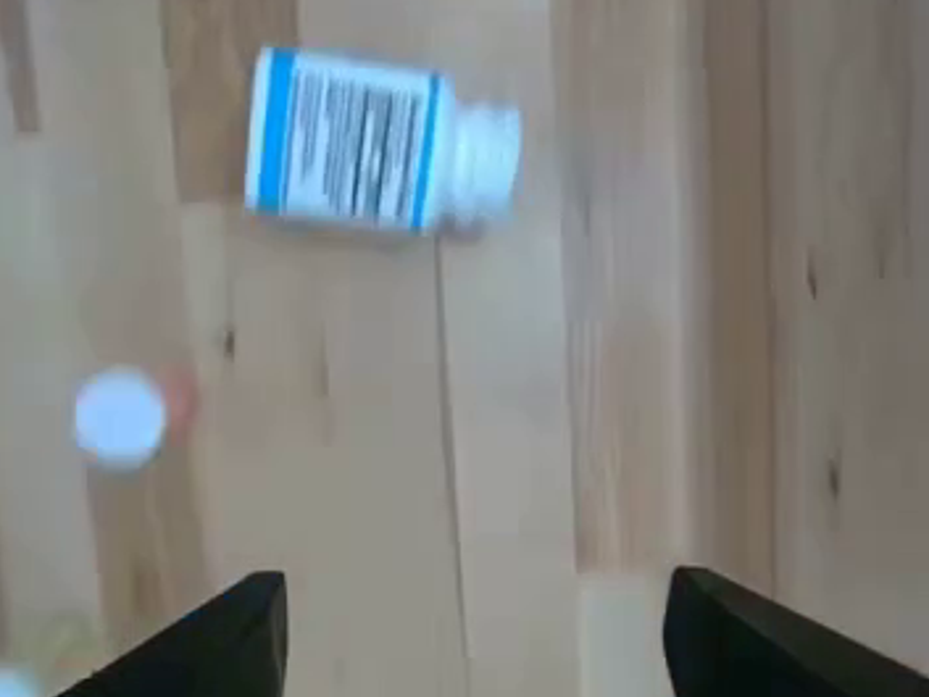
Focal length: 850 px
**Question:** the white bottle at (382, 156), width
**Answer:** 47 millimetres

**Question:** The length of the white bottle at (382, 156) is what?
**Answer:** 82 millimetres

**Question:** Say the depth of the white bottle at (382, 156).
**Answer:** 257 millimetres

